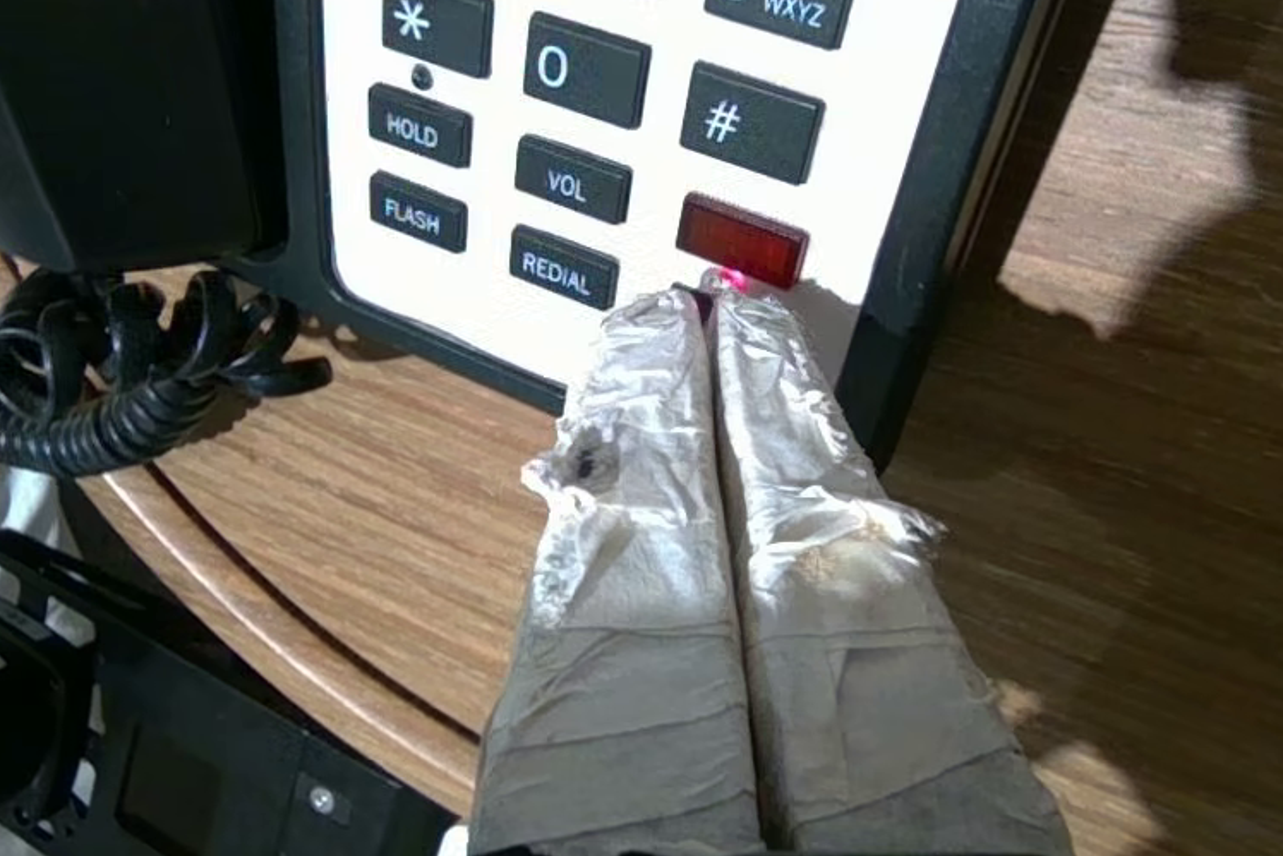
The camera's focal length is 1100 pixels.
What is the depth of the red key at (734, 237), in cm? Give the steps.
Physical size: about 1.4 cm
Edge pixels: (682, 218), (799, 262)
Size in pixels = sqrt((799 - 682)^2 + (262 - 218)^2) = 125 px
Distance from the camera = focal length * physical size / size in pixels = 1100 * 1.4 / 125 = 12.3 cm
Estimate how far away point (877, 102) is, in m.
0.111
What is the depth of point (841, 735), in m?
0.072
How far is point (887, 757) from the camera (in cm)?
7.1
